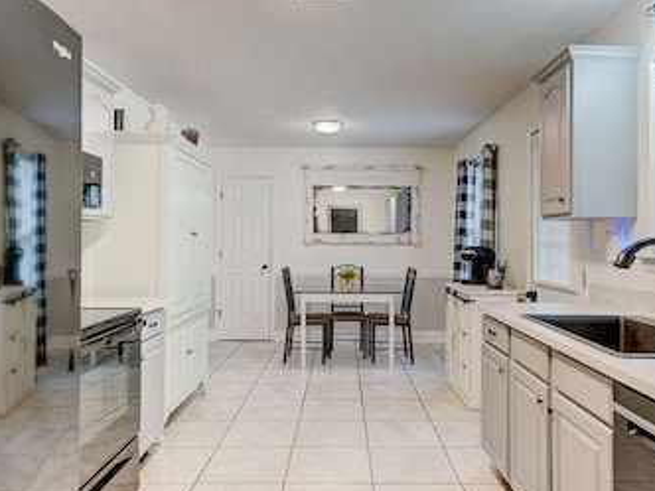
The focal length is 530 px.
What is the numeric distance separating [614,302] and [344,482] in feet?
5.51

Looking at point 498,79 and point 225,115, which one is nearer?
point 498,79

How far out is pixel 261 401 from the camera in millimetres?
4047

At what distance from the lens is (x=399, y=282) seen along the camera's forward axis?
265 inches

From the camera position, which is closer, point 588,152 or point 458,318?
point 588,152

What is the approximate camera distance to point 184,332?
12.0 ft

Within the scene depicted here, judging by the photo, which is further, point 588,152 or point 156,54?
point 156,54

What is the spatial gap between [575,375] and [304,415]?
233cm

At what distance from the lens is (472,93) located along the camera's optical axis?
439cm

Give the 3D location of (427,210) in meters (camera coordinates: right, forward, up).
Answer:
(1.29, 6.78, 0.45)

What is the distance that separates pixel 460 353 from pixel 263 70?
2.63 metres

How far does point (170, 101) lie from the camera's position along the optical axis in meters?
4.77

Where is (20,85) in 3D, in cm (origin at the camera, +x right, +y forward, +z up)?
(-57, 100, 30)

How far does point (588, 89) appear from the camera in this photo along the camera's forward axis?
2.60 m

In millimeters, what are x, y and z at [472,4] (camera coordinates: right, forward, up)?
(766, 2787, 1264)

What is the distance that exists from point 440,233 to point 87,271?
4568 millimetres

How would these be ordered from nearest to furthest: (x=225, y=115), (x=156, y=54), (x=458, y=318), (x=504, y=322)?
(x=504, y=322) → (x=156, y=54) → (x=458, y=318) → (x=225, y=115)

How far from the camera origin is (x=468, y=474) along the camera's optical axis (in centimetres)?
273

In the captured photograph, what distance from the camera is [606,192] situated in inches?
103

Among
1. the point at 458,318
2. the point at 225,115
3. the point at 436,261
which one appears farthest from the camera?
the point at 436,261

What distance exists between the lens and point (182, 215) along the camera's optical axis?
3.61 m

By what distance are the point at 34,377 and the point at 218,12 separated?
2.45 m

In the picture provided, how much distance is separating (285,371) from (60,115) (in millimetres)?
4148
